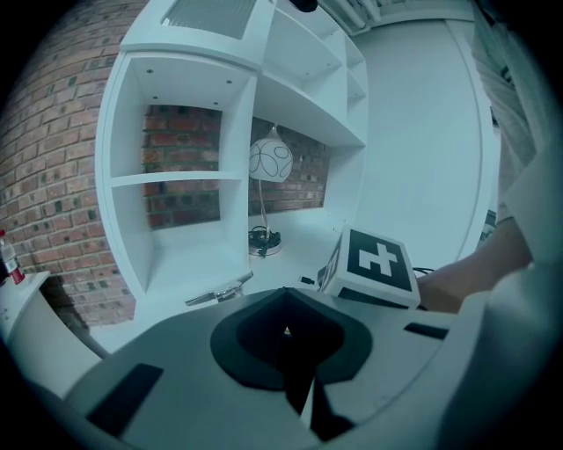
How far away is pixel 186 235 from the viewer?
414 mm

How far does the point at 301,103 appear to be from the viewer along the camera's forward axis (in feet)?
1.093

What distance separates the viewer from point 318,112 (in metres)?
0.375

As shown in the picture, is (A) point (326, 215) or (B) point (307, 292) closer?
(B) point (307, 292)

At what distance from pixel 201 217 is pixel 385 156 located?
3.143 ft

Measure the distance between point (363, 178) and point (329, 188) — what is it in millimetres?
240

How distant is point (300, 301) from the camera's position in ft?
0.275

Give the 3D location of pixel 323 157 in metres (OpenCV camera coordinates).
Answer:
(0.288, -0.465, 0.874)

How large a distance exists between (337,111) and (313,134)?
17.5cm

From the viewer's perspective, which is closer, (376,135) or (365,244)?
(365,244)

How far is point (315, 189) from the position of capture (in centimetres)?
92.1

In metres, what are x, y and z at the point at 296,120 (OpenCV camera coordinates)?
(0.057, -0.422, 0.469)

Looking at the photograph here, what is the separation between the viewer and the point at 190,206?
1.525ft

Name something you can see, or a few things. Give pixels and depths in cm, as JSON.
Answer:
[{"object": "white shelves", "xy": [189, 177], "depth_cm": 20.8}]

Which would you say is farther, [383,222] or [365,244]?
[383,222]

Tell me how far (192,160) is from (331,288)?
57.6 centimetres

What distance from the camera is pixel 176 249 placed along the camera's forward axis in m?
0.379

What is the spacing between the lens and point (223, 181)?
0.399 metres
